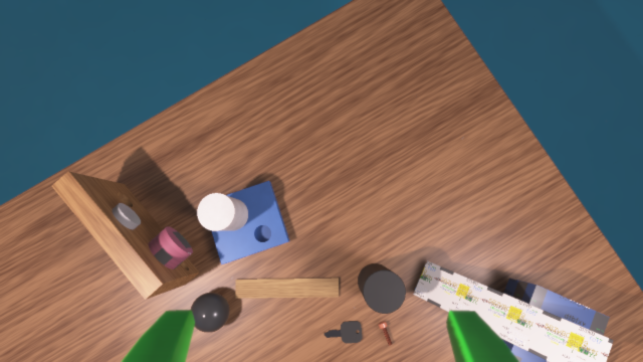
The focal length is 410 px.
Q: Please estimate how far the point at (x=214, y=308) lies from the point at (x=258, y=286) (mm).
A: approx. 57 mm
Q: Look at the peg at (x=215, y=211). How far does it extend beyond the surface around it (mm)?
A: approx. 67 mm
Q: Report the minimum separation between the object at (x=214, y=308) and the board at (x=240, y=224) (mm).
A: approx. 31 mm
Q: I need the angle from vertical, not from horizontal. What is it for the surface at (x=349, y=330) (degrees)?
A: approx. 90°
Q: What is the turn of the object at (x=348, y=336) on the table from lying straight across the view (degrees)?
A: approx. 4°
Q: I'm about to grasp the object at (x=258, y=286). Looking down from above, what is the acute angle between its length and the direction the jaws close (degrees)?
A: approx. 1°
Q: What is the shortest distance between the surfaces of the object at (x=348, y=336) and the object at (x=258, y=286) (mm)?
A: approx. 29 mm
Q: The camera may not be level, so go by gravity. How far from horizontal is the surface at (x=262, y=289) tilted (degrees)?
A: approx. 0°
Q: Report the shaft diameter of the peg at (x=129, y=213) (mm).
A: approx. 29 mm
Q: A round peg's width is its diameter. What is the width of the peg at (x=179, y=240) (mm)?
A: approx. 38 mm
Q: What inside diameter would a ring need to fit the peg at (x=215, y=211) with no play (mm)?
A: approx. 37 mm
